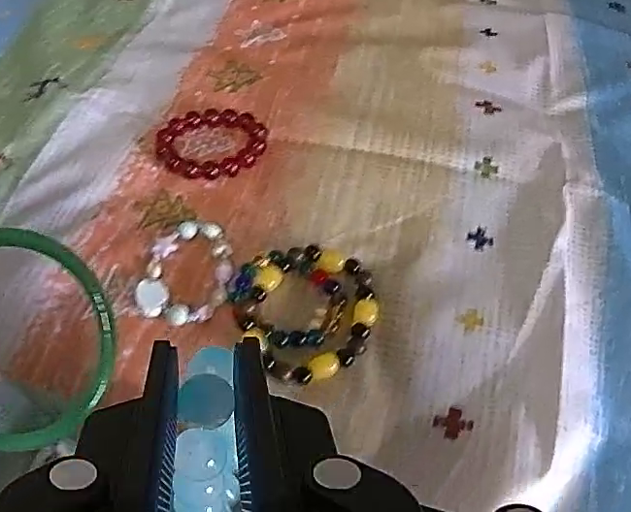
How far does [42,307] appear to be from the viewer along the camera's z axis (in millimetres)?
307

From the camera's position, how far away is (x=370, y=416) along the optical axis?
0.282 m

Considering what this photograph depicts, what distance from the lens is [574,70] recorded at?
44.7 centimetres

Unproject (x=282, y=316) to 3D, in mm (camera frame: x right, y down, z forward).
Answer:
(-17, 32, 317)

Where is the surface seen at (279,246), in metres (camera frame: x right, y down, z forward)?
(-0.021, -0.005, 0.344)

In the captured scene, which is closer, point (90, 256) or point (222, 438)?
point (222, 438)

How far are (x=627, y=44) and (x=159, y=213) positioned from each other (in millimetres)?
444

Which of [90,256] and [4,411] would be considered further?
[90,256]

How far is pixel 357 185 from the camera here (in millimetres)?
368

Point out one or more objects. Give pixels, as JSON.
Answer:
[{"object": "pale blue bead bracelet", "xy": [203, 459]}, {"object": "bangle", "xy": [104, 319]}]

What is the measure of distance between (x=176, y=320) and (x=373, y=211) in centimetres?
13.3

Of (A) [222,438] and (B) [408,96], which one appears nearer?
(A) [222,438]

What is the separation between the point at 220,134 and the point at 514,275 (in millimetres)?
214

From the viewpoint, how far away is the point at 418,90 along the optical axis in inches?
16.65

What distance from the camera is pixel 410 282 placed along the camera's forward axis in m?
0.327

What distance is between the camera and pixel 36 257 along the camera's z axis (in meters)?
0.325

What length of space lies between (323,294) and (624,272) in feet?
0.598

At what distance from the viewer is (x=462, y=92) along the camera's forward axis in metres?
0.421
